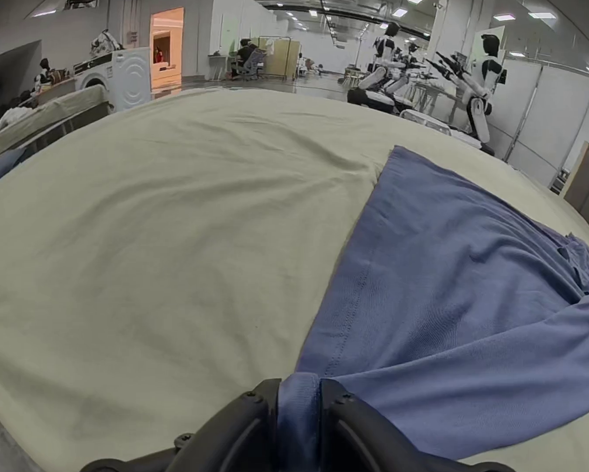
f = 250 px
is the surface at (136, 263) more distant from the lens than the surface at (266, 81)
No.
between the surface at (348, 282) and the surface at (142, 152) which is further from camera
The surface at (142, 152).
Give me the depth of the surface at (105, 213).
191 mm.
Is it the surface at (344, 275) or the surface at (400, 333) that's closer to the camera?
The surface at (400, 333).
Measure how far the surface at (344, 275) and the surface at (348, 282) are from each other.
6 mm.
